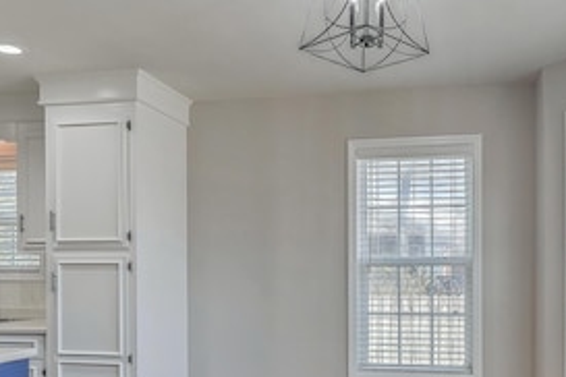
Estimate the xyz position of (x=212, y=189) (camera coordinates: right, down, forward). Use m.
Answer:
(-0.49, 0.03, 4.83)

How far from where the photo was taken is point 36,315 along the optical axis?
498cm

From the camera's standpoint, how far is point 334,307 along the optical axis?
14.6 feet

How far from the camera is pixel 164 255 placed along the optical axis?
448cm

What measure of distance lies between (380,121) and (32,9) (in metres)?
2.20

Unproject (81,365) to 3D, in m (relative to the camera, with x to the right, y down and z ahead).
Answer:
(-1.26, 1.14, 4.20)

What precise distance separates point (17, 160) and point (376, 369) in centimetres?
289

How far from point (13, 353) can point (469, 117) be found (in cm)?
303

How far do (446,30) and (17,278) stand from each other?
3597mm

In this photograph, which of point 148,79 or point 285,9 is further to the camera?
point 148,79

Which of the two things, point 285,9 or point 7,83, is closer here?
point 285,9

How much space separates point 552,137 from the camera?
12.5 feet

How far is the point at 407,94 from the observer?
14.7ft

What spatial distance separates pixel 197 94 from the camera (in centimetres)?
474

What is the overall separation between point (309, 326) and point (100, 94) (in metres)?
2.02

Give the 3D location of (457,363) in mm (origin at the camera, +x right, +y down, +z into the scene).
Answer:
(1174, 1180, 4161)

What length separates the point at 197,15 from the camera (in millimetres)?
3363

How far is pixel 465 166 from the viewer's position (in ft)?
14.1

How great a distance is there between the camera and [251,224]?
4701 millimetres

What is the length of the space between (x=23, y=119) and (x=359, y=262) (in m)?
2.53
